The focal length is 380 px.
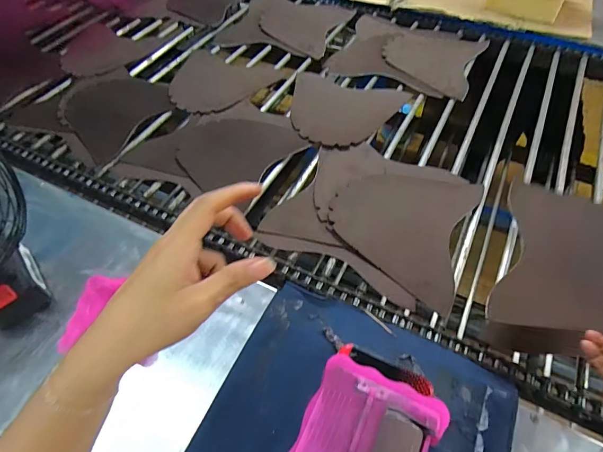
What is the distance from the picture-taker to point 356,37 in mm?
953

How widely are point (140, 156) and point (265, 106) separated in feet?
0.889

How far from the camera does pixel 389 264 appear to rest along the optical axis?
1.846 feet

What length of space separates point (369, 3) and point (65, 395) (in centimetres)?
112.4

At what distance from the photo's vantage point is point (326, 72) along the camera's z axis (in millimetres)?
874

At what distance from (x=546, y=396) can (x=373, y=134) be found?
502 mm

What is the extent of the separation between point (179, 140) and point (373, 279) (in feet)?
1.412

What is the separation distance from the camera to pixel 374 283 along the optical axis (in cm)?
54.8

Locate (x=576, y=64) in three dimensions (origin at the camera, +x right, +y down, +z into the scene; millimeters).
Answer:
(626, -367, 869)

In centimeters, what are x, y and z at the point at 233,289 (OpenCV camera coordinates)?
(-4.6, 4.3, 26.0)

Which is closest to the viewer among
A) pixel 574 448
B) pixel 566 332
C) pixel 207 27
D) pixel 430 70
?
pixel 574 448

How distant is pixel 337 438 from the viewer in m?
0.303

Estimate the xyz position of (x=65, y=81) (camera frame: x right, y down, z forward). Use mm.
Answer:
(-537, -329, 872)

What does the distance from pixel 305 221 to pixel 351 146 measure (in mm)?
194

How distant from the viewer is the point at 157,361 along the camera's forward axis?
48.0 cm

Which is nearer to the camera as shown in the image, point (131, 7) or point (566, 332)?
point (566, 332)

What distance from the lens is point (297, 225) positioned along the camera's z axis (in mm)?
609

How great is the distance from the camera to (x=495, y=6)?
94.3cm

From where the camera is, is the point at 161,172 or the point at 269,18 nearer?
the point at 161,172

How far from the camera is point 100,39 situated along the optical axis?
0.965 metres

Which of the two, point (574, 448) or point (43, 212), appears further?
point (43, 212)

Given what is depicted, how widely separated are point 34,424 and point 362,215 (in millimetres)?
479

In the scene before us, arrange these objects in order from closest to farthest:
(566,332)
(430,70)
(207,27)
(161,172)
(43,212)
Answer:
(566,332)
(43,212)
(161,172)
(430,70)
(207,27)
